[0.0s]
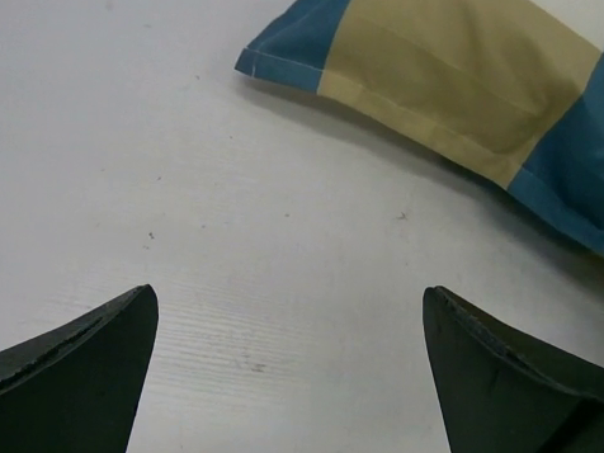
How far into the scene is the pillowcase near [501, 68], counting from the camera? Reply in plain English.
374 mm.
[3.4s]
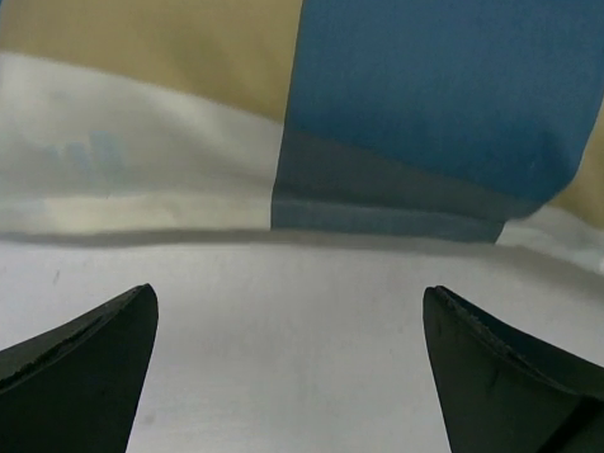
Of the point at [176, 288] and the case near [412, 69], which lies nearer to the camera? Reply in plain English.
The nearer one is the case near [412, 69].
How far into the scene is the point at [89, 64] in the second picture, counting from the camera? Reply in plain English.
The camera is 239 mm from the point at [89, 64] in the second picture.
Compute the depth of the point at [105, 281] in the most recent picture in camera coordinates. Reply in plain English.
356 mm or so.
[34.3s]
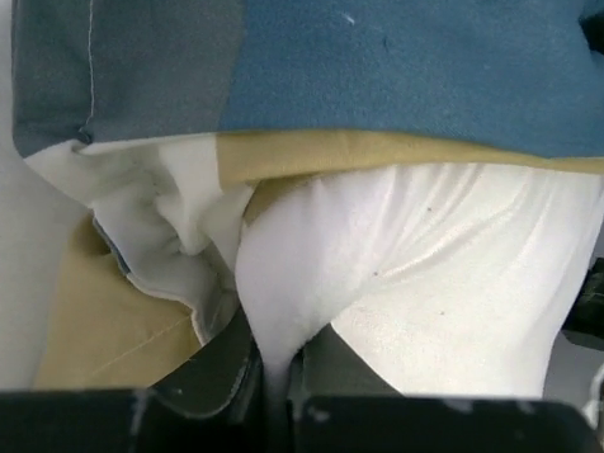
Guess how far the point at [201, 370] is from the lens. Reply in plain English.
Approximately 85 mm.
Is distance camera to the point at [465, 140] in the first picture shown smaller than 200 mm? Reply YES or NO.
NO
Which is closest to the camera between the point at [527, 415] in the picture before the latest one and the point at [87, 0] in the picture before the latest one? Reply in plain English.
the point at [527, 415] in the picture before the latest one
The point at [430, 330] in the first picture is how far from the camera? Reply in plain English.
Around 143 mm.
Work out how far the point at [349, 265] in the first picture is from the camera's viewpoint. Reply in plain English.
Approximately 417 mm.
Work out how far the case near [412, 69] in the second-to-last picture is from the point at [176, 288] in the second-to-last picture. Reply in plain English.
approx 225 mm
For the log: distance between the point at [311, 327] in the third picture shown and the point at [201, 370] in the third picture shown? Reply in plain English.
I get 29 mm.
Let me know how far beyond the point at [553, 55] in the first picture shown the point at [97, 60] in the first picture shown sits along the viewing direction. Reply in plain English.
About 82 mm.
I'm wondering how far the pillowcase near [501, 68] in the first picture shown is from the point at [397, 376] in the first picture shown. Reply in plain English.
Estimated: 248 mm.
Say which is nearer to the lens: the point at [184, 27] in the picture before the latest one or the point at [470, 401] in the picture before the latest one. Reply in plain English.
The point at [470, 401] in the picture before the latest one, it seems.
